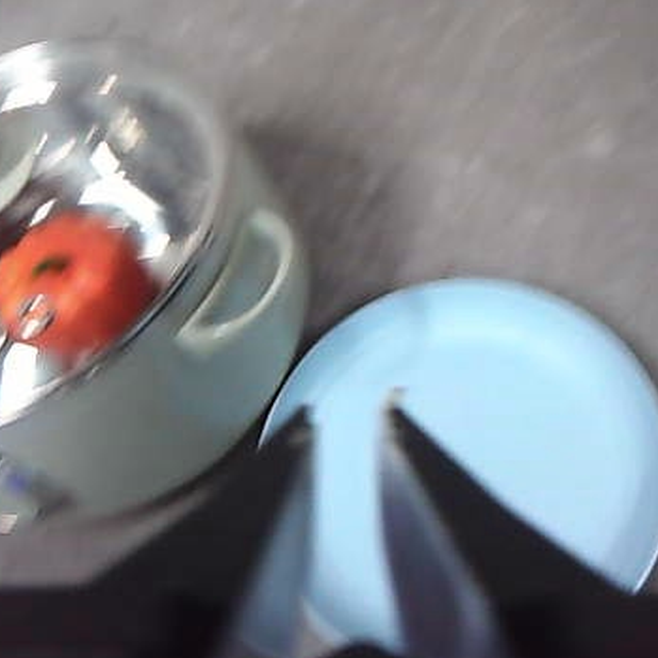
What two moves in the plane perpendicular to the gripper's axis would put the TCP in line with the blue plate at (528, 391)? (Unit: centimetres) 9.3 right / 14.9 down
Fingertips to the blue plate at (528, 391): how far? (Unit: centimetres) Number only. 32.1
